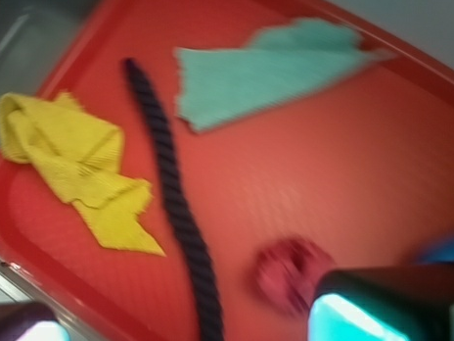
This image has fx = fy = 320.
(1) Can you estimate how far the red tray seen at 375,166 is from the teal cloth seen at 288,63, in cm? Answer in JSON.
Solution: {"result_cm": 10}
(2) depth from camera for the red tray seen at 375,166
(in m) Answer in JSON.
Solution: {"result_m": 0.23}
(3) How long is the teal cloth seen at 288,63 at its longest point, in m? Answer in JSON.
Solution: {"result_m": 0.14}
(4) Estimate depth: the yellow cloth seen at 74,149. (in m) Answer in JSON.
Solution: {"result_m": 0.22}
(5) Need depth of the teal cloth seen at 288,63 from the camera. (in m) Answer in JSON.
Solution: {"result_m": 0.24}
